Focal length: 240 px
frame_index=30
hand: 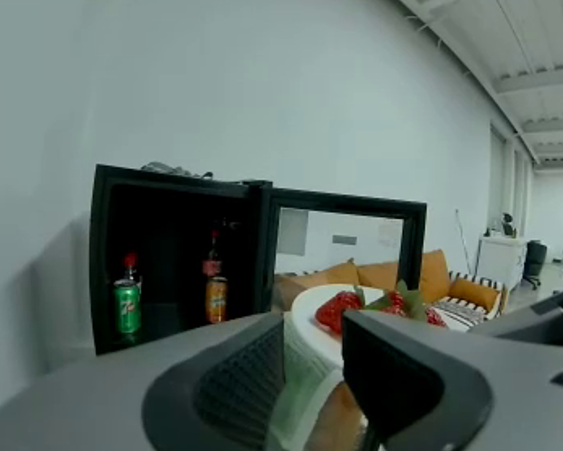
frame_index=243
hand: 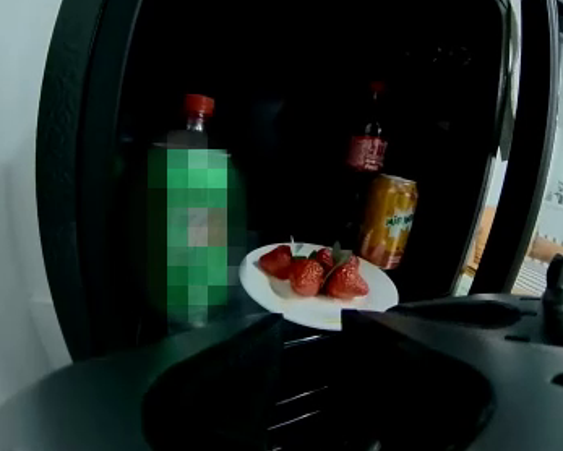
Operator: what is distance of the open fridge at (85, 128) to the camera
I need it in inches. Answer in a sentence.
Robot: The range from the camera to the open fridge at (85, 128) is 3.2 in.
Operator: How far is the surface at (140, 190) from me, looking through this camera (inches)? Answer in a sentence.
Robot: In camera coordinates, the surface at (140, 190) has a depth of 5.5 in.
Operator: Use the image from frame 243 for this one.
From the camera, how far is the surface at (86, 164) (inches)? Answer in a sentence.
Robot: The surface at (86, 164) appears at a camera distance of 3.4 in.
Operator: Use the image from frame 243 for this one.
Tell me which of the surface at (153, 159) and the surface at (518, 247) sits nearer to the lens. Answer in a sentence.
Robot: Between the surface at (518, 247) and the surface at (153, 159), the nearer to the camera turns out to be the surface at (153, 159).
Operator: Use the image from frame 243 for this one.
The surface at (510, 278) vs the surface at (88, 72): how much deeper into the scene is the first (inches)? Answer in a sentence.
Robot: Along the viewing axis, the surface at (510, 278) lies beyond the surface at (88, 72) by 5.3 in.
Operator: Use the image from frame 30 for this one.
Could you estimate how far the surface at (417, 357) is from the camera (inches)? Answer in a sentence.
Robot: In camera coordinates, the surface at (417, 357) has a depth of 2.6 in.
